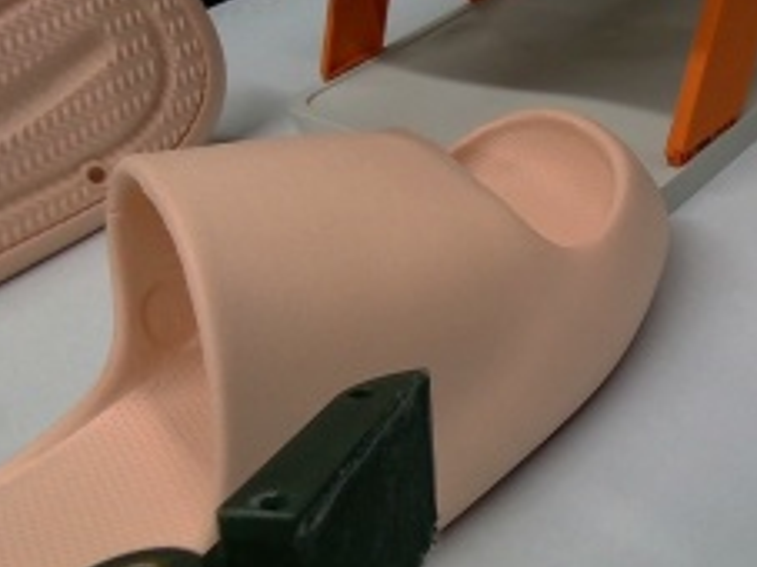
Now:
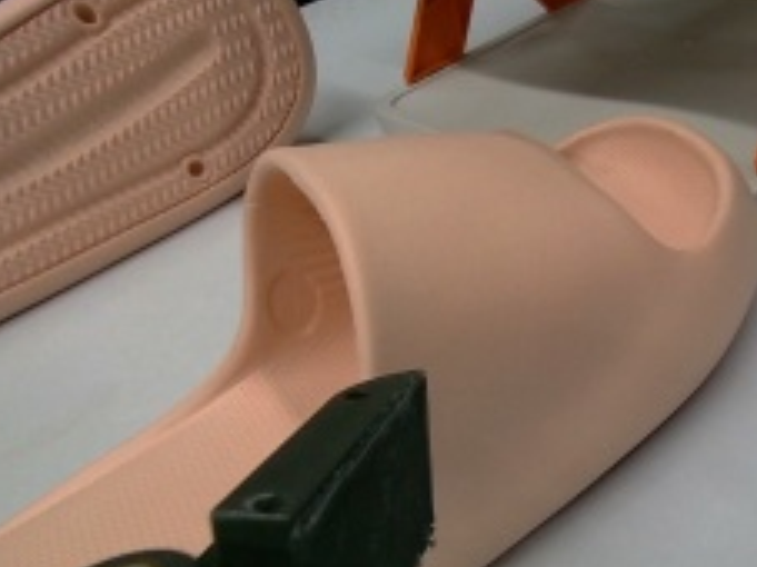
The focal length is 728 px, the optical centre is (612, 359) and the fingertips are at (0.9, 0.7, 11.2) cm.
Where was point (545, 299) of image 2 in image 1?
[420, 305]
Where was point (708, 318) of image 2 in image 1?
[604, 316]
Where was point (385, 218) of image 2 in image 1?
[239, 226]
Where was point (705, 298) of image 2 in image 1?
[599, 296]
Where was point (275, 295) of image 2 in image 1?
[150, 309]
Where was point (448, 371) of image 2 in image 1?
[310, 385]
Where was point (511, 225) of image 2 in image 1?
[384, 228]
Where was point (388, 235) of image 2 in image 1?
[241, 244]
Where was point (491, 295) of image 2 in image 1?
[358, 303]
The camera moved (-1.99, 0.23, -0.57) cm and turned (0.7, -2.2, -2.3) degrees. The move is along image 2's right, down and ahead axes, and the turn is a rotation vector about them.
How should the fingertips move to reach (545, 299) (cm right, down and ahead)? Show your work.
Same point in image 1: (420, 305)
Lens distortion: small
Corrected for the turn = (420, 305) rotated by (-0.7, 2.2, 2.3) degrees = (452, 307)
Shift in x = 452 − 545 = -93 px
Pixels from centre = 452 − 612 = -160 px
Depth = (focal length × move right − pixels from centre × move ahead) ÷ shift = (728 × (-1.99) − (-160) × (-0.57)) ÷ (-93) = (-1448.72 − 91.2) ÷ (-93) = -1539.92 ÷ (-93) = 16.6 cm
Right of the camera = (x − centre x) × depth ÷ focal length = (545 − 612) × 16.6 ÷ 728 = -1.5 cm
Down from the camera = (y − centre y) × depth ÷ focal length = (299 − 359) × 16.6 ÷ 728 = -1.4 cm
From the fingertips = (right, down, depth) − fingertips = (-1.5, -1.4, 16.6) − (0.9, 0.7, 11.2) = (-2.4, -2.1, 5.4) cm
Is that point where the fingertips would close? no
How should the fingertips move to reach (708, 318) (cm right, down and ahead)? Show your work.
Same point in image 1: (604, 316)
Lens distortion: small
Corrected for the turn = (604, 316) rotated by (-0.7, 2.2, 2.3) degrees = (634, 325)
Shift in x = 634 − 708 = -74 px
Pixels from centre = 634 − 612 = 22 px
Depth = (focal length × move right − pixels from centre × move ahead) ÷ shift = (728 × (-1.99) − 22 × (-0.57)) ÷ (-74) = (-1448.72 − (-12.54)) ÷ (-74) = -1436.18 ÷ (-74) = 19.4 cm
Right of the camera = (x − centre x) × depth ÷ focal length = (708 − 612) × 19.4 ÷ 728 = 2.6 cm
Down from the camera = (y − centre y) × depth ÷ focal length = (318 − 359) × 19.4 ÷ 728 = -1.1 cm
From the fingertips = (right, down, depth) − fingertips = (2.6, -1.1, 19.4) − (0.9, 0.7, 11.2) = (1.7, -1.8, 8.2) cm
Is that point where the fingertips would close? no
